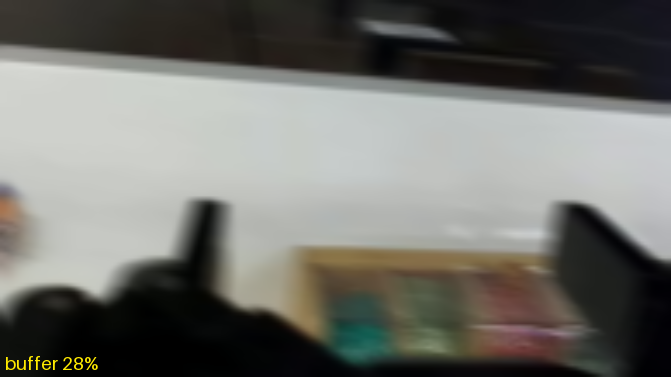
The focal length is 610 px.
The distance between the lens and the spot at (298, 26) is 45 inches.
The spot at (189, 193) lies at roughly 19 inches from the camera.
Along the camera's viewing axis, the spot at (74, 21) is 40 inches out.
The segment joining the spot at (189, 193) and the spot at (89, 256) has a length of 4 inches.
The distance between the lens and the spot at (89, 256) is 20 inches.
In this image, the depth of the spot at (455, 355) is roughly 19 inches.
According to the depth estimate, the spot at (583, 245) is 6 inches from the camera.
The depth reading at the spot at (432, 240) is 22 inches.
